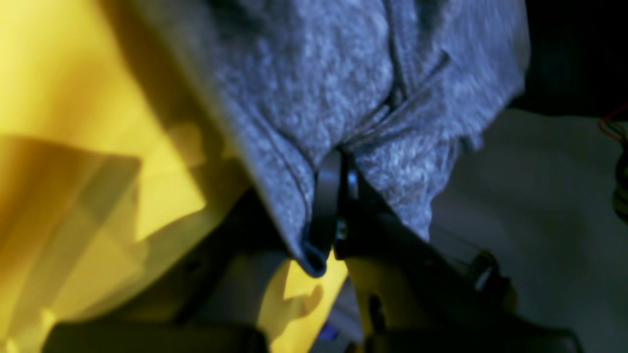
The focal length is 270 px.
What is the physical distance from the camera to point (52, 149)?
5.7cm

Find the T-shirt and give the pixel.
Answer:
[314, 89]

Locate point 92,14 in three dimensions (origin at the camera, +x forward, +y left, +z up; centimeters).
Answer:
(5.7, 4.9, 3.6)

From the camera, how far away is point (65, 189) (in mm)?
61

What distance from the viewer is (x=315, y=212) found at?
0.10m

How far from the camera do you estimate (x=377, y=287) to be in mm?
74

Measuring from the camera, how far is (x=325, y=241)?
0.10m

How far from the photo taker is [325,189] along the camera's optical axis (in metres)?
0.10

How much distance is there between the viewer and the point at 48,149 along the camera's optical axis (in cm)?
5.6

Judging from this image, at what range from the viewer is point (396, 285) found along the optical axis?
0.211 ft
